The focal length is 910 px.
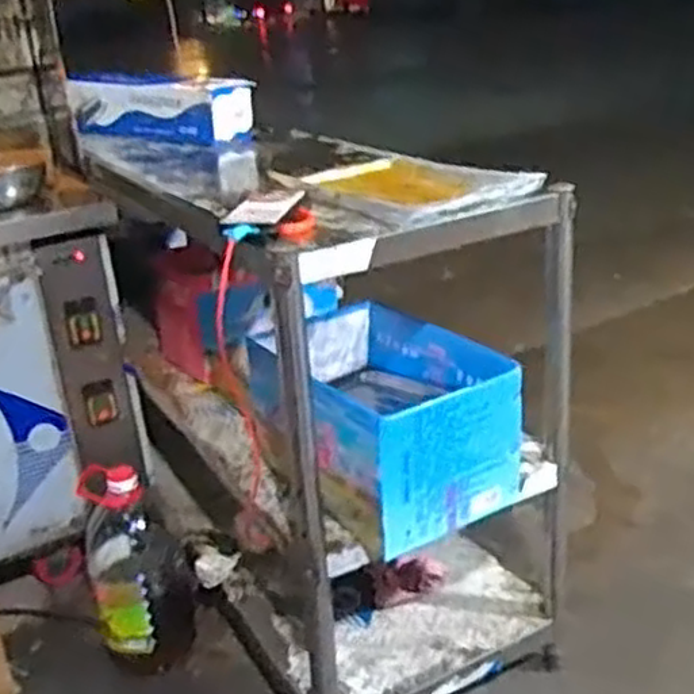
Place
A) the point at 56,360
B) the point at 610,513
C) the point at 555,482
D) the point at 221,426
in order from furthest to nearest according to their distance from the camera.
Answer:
the point at 610,513, the point at 56,360, the point at 221,426, the point at 555,482

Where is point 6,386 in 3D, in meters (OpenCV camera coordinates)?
(-0.597, 0.068, 1.613)

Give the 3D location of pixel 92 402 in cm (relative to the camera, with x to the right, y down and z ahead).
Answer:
(-46.8, 10.1, 169.2)

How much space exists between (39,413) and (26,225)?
13.66 inches

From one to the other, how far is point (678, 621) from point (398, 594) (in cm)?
47.3

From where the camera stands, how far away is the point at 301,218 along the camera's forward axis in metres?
1.115

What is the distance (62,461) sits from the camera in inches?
66.69

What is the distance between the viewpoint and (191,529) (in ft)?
5.614

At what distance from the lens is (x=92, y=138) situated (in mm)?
1849

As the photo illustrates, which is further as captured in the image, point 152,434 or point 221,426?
point 152,434

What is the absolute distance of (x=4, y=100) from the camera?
1.890 metres

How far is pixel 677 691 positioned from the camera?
1.392 meters

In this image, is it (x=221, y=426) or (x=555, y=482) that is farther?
(x=221, y=426)

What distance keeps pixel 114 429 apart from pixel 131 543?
25.3 centimetres

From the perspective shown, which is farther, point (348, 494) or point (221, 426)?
point (221, 426)

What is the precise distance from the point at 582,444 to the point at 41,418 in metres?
1.166

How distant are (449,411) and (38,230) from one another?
841 millimetres

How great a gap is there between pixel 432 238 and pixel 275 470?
16.31 inches

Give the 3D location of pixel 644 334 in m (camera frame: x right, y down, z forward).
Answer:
(0.849, -0.035, 2.567)

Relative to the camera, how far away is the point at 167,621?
1.555 metres

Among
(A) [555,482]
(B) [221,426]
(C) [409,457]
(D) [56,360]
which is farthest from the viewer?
(D) [56,360]

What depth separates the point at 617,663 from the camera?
146.5cm

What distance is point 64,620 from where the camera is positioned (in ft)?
5.902
